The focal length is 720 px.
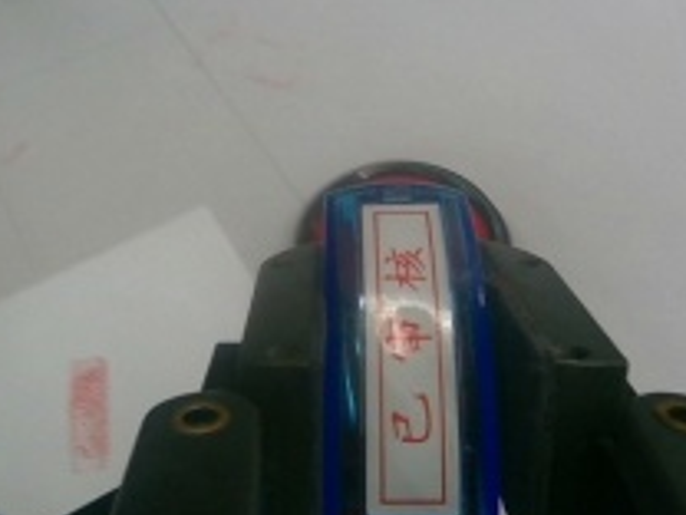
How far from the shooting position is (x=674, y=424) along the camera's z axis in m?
0.070

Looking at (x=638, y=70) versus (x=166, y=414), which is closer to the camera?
(x=166, y=414)

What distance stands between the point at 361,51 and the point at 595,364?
0.248 metres

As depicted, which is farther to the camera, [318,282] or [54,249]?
[54,249]

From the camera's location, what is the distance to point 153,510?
0.058m

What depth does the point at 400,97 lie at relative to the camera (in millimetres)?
285

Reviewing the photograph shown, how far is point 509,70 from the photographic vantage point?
0.961 ft

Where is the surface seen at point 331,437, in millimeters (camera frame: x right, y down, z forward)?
(-1, 20, 80)

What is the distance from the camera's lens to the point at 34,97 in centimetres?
28.8

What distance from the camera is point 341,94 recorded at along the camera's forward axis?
0.941ft

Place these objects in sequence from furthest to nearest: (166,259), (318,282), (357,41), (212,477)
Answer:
(357,41) > (166,259) > (318,282) > (212,477)

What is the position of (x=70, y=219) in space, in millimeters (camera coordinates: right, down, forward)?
(-96, -13, 253)

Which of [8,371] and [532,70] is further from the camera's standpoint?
[532,70]

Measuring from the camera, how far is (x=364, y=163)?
0.874 ft

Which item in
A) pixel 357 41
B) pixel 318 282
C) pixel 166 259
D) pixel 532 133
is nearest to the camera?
pixel 318 282

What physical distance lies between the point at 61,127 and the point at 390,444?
0.791 ft

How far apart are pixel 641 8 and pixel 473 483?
294 mm

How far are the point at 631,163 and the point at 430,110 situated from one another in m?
0.077

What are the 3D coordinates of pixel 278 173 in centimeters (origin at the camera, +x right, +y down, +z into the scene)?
(-2.4, -3.1, 26.4)

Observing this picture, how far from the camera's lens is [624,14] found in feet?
1.025

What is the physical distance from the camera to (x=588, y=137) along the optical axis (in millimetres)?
272

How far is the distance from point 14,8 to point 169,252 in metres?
0.158
